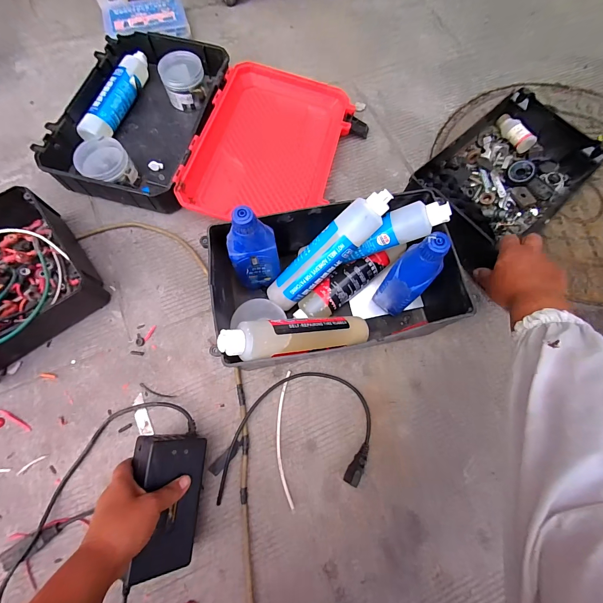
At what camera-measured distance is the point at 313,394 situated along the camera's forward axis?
48.6 centimetres

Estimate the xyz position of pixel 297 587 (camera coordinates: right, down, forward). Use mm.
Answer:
(-5, 382, 413)

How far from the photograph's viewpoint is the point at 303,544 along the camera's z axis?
0.427m

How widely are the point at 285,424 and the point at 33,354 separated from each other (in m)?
0.411

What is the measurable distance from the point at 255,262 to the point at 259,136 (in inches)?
13.48

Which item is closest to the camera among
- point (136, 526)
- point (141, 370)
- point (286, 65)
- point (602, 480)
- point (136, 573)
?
point (602, 480)

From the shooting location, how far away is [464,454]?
1.523 ft

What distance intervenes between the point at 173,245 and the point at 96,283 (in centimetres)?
13.5

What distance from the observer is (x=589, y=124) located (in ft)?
2.243

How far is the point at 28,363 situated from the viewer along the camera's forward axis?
48.5cm

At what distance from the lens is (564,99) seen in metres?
0.702

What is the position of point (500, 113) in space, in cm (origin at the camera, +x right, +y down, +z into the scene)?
(40.2, -38.0, 62.3)

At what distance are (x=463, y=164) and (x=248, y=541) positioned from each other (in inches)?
28.71

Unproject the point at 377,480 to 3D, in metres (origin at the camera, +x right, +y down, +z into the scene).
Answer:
(0.111, 0.261, 0.452)

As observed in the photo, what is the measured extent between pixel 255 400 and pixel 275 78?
0.652m

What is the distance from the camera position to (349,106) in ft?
2.054

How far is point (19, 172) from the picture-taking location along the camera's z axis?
602 mm

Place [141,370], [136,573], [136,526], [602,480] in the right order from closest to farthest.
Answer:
[602,480] < [136,526] < [136,573] < [141,370]

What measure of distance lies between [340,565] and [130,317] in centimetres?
48.3

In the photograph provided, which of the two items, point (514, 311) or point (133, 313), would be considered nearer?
point (514, 311)

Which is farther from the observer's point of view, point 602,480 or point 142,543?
point 142,543

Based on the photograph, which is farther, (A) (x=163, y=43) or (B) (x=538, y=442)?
(A) (x=163, y=43)

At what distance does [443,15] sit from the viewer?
788 millimetres
